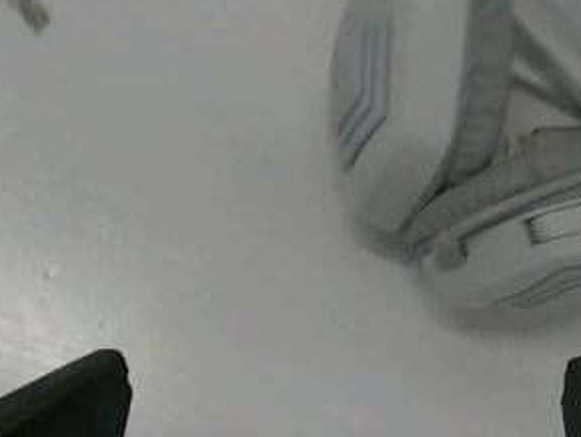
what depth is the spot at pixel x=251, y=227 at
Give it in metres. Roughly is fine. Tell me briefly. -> From the lens, the spot at pixel x=251, y=227 is about 0.35 m away.
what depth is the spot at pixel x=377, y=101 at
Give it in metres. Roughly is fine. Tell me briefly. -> From the lens, the spot at pixel x=377, y=101 is about 0.29 m away.
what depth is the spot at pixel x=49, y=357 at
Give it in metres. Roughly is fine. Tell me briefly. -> From the lens, the spot at pixel x=49, y=357 is about 0.33 m away.
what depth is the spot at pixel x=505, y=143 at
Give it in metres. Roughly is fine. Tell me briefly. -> From the lens, the spot at pixel x=505, y=143 is about 0.37 m away.
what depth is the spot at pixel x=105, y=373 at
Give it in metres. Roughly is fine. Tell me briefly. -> From the lens, the spot at pixel x=105, y=373 is about 0.14 m away.
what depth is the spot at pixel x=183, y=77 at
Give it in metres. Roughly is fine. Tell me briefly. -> From the lens, the spot at pixel x=183, y=77 is about 0.36 m away.
